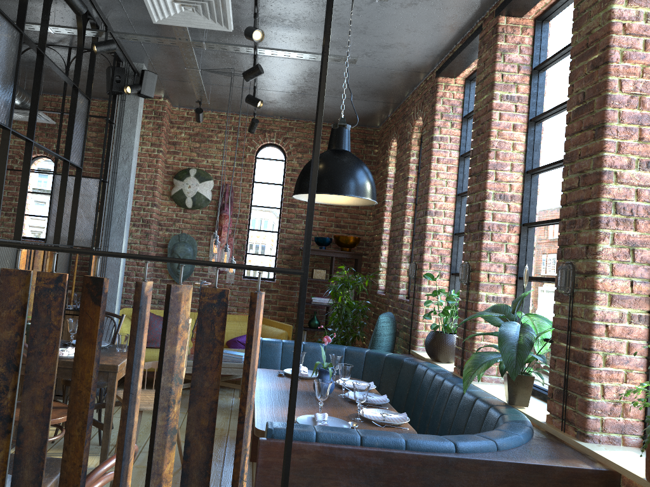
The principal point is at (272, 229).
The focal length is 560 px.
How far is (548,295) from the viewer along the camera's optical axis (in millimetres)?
3263

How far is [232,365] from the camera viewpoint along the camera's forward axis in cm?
513

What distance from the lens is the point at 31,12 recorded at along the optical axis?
4659mm

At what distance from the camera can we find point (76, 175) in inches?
186

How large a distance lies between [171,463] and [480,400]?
2.33 m

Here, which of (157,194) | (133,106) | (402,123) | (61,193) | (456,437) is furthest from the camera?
(157,194)

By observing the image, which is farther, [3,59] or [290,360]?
[290,360]

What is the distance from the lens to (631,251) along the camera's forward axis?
2388mm

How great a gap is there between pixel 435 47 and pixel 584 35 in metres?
2.04

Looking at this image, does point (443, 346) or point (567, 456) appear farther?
point (443, 346)

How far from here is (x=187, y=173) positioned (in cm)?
699

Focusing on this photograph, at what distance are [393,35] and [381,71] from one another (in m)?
0.81

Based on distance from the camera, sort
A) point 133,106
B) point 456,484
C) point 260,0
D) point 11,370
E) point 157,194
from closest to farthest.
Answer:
1. point 11,370
2. point 456,484
3. point 260,0
4. point 133,106
5. point 157,194

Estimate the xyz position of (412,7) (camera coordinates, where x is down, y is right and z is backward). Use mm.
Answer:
(-1560, 990, -3941)

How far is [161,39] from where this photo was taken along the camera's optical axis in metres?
4.97

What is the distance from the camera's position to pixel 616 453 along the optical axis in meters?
2.21

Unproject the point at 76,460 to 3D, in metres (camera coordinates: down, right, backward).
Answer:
(0.46, -0.39, -1.11)

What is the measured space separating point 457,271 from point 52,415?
3.30 meters

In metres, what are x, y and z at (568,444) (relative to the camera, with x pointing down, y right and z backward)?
(0.92, 1.27, -2.40)

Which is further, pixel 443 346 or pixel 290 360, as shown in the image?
pixel 290 360

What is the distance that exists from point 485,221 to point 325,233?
3.58 m

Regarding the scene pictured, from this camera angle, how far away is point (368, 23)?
426cm

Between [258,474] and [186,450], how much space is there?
104 centimetres
